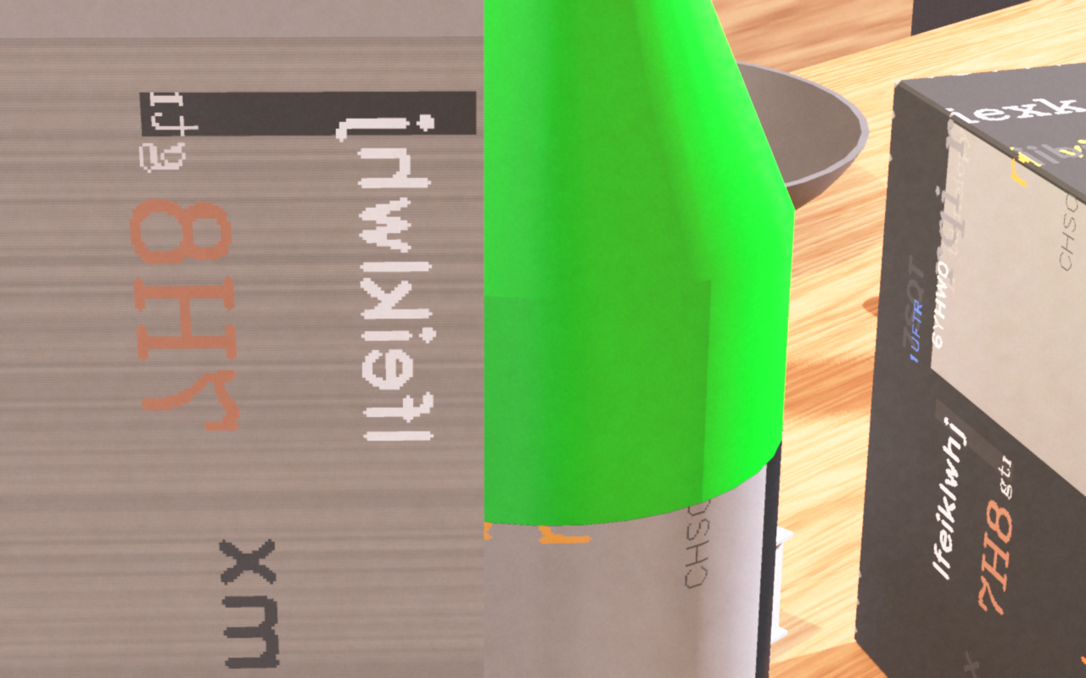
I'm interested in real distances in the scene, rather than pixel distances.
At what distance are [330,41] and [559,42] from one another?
0.137m

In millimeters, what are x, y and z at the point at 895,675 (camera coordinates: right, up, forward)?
(88, -84, 584)

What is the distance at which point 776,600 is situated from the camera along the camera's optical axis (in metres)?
0.603

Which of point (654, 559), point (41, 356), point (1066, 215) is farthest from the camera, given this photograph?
point (1066, 215)

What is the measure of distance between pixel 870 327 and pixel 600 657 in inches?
18.03

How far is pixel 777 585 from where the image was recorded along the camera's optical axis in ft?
1.972

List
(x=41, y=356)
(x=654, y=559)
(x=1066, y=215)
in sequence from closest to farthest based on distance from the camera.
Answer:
(x=41, y=356) < (x=654, y=559) < (x=1066, y=215)

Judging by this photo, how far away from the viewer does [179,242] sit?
0.201m

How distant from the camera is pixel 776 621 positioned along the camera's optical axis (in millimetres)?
606

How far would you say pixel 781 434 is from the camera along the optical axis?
370mm

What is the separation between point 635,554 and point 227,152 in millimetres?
162

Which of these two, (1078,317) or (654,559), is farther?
(1078,317)

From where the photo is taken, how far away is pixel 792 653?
60.0 cm

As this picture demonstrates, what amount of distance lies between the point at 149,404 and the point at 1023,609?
0.346m

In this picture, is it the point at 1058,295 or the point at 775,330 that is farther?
the point at 1058,295

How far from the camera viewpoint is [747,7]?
134.2cm

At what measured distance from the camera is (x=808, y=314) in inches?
31.72

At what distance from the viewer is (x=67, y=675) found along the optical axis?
217 millimetres

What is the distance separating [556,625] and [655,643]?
0.65 inches

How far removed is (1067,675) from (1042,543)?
0.094ft

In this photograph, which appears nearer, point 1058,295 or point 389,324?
point 389,324

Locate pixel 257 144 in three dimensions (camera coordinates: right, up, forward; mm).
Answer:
(-24, 16, 198)

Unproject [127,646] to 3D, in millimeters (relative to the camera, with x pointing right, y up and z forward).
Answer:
(-38, -28, 216)
